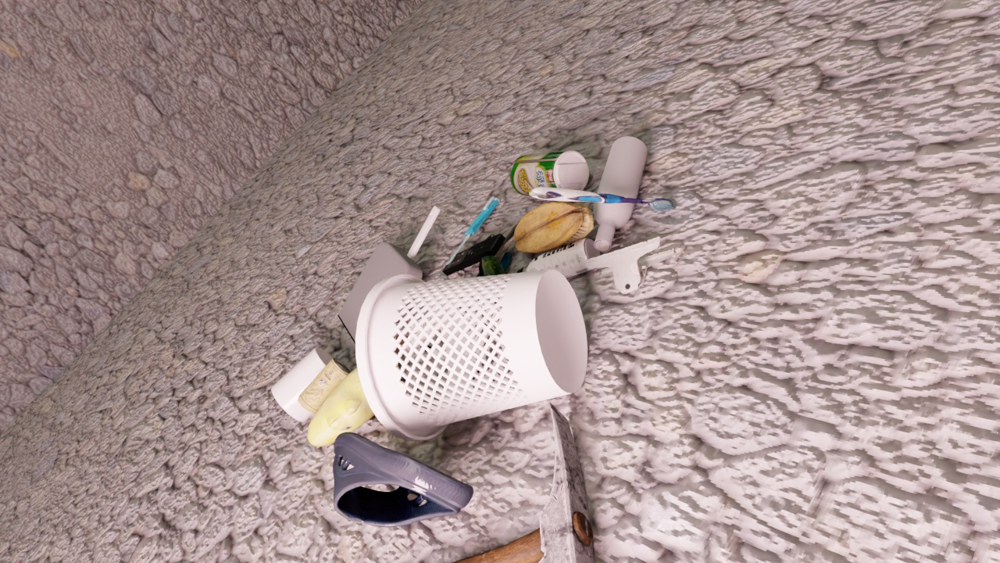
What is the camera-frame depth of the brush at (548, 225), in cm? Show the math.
Edge pixels: (513, 238), (591, 211)
Actual size across the view ≈ 11.2 cm
Size in pixels = √((591 − 513)² + (238 − 211)²) = 83 px
Focal length ≈ 720 px
Distance from the camera = focal length × actual size / size in pixels = 720 × 11.2 / 83 = 97.2 cm
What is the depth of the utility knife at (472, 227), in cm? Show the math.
Edge pixels: (498, 198), (445, 265)
Actual size across the view ≈ 14.0 cm
Size in pixels = √((498 − 445)² + (265 − 198)²) = 85 px
Distance from the camera = focal length × actual size / size in pixels = 720 × 14.0 / 85 = 118.6 cm
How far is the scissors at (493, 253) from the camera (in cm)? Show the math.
Edge pixels: (467, 249), (517, 224)
Actual size across the view ≈ 8.5 cm
Size in pixels = √((517 − 467)² + (249 − 224)²) = 56 px
Distance from the camera = focal length × actual size / size in pixels = 720 × 8.5 / 56 = 109.3 cm
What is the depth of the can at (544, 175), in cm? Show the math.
Edge pixels: (510, 176), (588, 169)
Actual size across the view ≈ 12.2 cm
Size in pixels = √((588 − 510)² + (176 − 169)²) = 78 px
Distance from the camera = focal length × actual size / size in pixels = 720 × 12.2 / 78 = 112.6 cm
